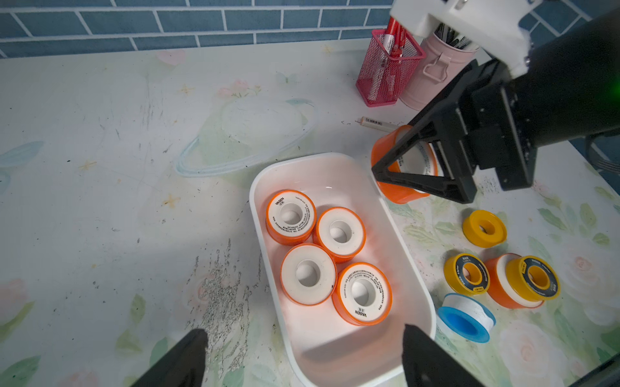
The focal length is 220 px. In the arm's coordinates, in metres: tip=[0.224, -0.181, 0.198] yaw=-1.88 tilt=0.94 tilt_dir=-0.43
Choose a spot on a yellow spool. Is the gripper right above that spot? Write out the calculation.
Yellow spool: pixel (485, 231)
Spot straight below the gripper: (282, 324)
Gap right in the picture ≈ 0.329 m
Gap up in the picture ≈ 0.123 m
Picture right, in the arm's axes = (cos(yaw), sin(yaw)) = (cos(-1.88), sin(-1.88)) = (-0.304, -0.953)
Picture up, in the arm's axes = (-sin(yaw), cos(yaw)) = (0.953, -0.304)
Move = gap right × picture right + gap up × picture up = 0.329 × (-0.304, -0.953) + 0.123 × (0.953, -0.304) = (0.017, -0.351) m
Target = tip + move = (0.224, -0.181) + (0.017, -0.351) = (0.241, -0.532) m
Length of the move = √(0.017² + (-0.351)²) = 0.351 m
Lined up (within 0.02 m)? 0.351 ≥ 0.02, so no
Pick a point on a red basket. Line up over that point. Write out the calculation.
Red basket: pixel (386, 73)
Spot straight below the gripper: (282, 324)
Gap right in the picture ≈ 0.178 m
Gap up in the picture ≈ 0.387 m
Picture right, in the arm's axes = (cos(yaw), sin(yaw)) = (cos(-1.88), sin(-1.88)) = (-0.304, -0.953)
Picture up, in the arm's axes = (-sin(yaw), cos(yaw)) = (0.953, -0.304)
Move = gap right × picture right + gap up × picture up = 0.178 × (-0.304, -0.953) + 0.387 × (0.953, -0.304) = (0.315, -0.287) m
Target = tip + move = (0.224, -0.181) + (0.315, -0.287) = (0.539, -0.468) m
Length of the move = √(0.315² + (-0.287)²) = 0.426 m
Lined up before the move (within 0.02 m)? 0.426 ≥ 0.02, so no
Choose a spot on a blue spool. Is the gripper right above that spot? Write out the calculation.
Blue spool: pixel (459, 321)
Spot straight below the gripper: (282, 324)
Gap right in the picture ≈ 0.224 m
Gap up in the picture ≈ 0.001 m
Picture right, in the arm's axes = (cos(yaw), sin(yaw)) = (cos(-1.88), sin(-1.88)) = (-0.304, -0.953)
Picture up, in the arm's axes = (-sin(yaw), cos(yaw)) = (0.953, -0.304)
Move = gap right × picture right + gap up × picture up = 0.224 × (-0.304, -0.953) + 0.001 × (0.953, -0.304) = (-0.067, -0.214) m
Target = tip + move = (0.224, -0.181) + (-0.067, -0.214) = (0.157, -0.395) m
Length of the move = √((-0.067)² + (-0.214)²) = 0.224 m
Lined up (within 0.02 m)? 0.224 ≥ 0.02, so no
